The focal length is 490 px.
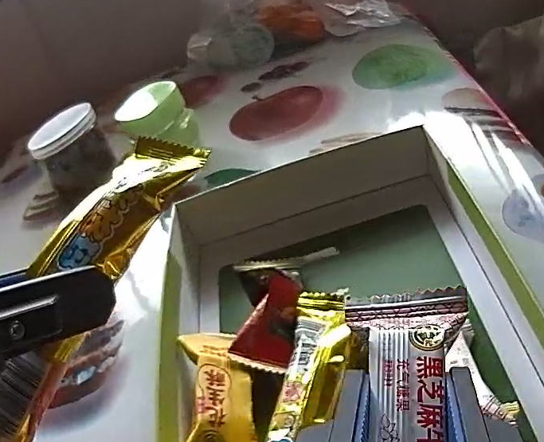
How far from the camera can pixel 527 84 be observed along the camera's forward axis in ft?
1.684

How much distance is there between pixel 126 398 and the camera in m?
0.233

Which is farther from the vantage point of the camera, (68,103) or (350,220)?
(68,103)

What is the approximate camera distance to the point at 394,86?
368mm

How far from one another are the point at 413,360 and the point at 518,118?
0.519 meters

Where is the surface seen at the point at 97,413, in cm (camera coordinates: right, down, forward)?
(-9.6, 9.6, 23.2)

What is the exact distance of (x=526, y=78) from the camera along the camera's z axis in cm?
51.4

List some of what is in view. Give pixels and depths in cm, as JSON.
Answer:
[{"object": "red packet", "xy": [268, 332], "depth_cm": 20.6}, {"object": "silver sesame-nougat candy", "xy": [413, 415], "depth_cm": 9.9}, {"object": "shallow white box", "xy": [180, 288], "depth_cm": 24.2}, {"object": "yellow-wrapped candy", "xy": [217, 415], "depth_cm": 17.6}]

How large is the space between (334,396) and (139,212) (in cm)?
9.6

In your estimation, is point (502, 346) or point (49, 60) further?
point (49, 60)

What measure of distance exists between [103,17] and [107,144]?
0.268m

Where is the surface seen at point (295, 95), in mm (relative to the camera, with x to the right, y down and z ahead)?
(17, -109, 419)

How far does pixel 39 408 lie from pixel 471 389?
0.125 m

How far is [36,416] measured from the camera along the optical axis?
0.132m

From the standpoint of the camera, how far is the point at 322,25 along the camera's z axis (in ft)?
1.604

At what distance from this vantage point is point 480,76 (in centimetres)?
57.1

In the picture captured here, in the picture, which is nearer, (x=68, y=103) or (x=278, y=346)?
(x=278, y=346)

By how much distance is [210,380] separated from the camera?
0.188 meters
